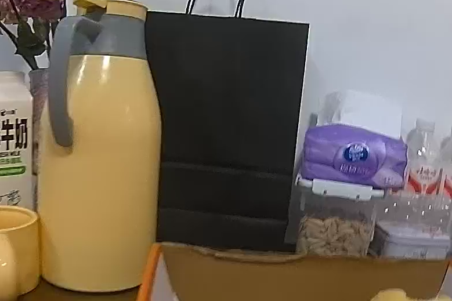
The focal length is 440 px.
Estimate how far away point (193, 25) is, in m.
0.534
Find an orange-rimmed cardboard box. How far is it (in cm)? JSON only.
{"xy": [199, 299], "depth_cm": 43.3}
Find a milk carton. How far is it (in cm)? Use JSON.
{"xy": [3, 105], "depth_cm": 47.2}
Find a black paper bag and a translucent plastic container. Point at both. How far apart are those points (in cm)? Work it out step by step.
Black paper bag: pixel (228, 79), depth ≈ 54.6 cm
Translucent plastic container: pixel (337, 213), depth ≈ 57.1 cm
Gap in the image plane ≈ 22.6 cm
Depth gap = 57.1 - 54.6 = 2.5 cm
Total distance = sqrt(gap in the image plane^2 + depth gap^2) = sqrt(22.6^2 + 2.5^2) = 22.7 cm
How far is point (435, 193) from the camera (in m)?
0.656
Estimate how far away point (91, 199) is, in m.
0.422
